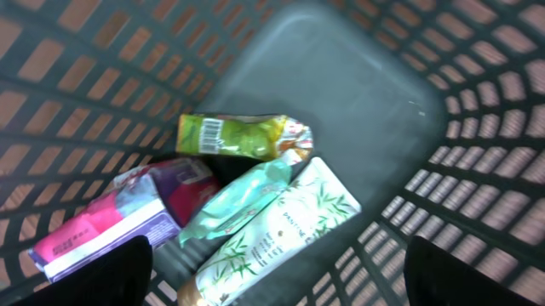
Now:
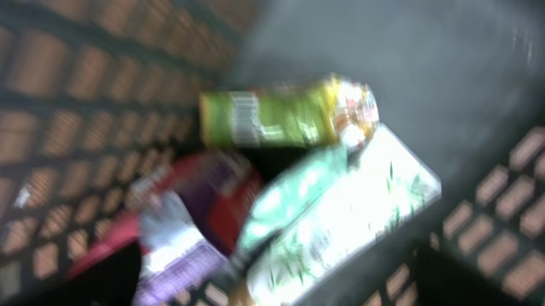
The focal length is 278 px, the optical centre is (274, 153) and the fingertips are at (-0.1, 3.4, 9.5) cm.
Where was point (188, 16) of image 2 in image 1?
[178, 57]
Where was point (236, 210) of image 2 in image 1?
[194, 200]
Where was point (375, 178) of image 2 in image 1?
[309, 195]
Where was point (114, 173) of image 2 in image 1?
[100, 166]
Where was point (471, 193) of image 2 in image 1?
[379, 212]
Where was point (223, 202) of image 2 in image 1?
[184, 190]
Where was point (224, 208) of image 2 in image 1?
[185, 195]
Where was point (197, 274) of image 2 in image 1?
[155, 238]
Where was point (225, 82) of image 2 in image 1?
[200, 107]
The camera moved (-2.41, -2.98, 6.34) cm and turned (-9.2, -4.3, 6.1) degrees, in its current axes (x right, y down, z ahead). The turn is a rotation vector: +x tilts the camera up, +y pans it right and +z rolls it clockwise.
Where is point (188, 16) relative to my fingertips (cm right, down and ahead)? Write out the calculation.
Match in image 1: (178, 57)
Lens distortion: small
Without the rotation = (178, 57) rotated by (9.2, 4.3, -6.1) degrees = (183, 17)
Shift in x = 183 - 188 = -5 px, too small to triangulate
Depth by eye: about 16.4 cm
Right of the camera = (x - centre x) * depth / focal length = (188 - 274) * 16.4 / 278 = -5.1 cm
Down from the camera = (y - centre y) * depth / focal length = (16 - 153) * 16.4 / 278 = -8.1 cm
From the fingertips = (right, down, depth) - fingertips = (-5.1, -8.1, 16.4) - (-0.1, 3.4, 9.5) = (-5.0, -11.5, 6.9) cm
Between the fingers? no
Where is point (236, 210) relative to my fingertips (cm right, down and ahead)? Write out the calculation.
Match in image 1: (194, 200)
Lens distortion: small
Without the rotation = (194, 200) rotated by (9.2, 4.3, -6.1) degrees = (220, 161)
Shift in y = 161 - 210 = -49 px
Pixels from centre = 161 - 153 = 8 px
Depth = (focal length * move down - pixels from centre * move ahead) / shift = (278 * (-2.98) - 8 * 6.34) / (-49) = (-828.44 - 50.72) / (-49) = -879.16 / (-49) = 17.9 cm
Right of the camera = (x - centre x) * depth / focal length = (236 - 274) * 17.9 / 278 = -2.4 cm
Down from the camera = (y - centre y) * depth / focal length = (210 - 153) * 17.9 / 278 = 3.7 cm
From the fingertips = (right, down, depth) - fingertips = (-2.4, 3.7, 17.9) - (-0.1, 3.4, 9.5) = (-2.3, 0.3, 8.4) cm
Between the fingers? no
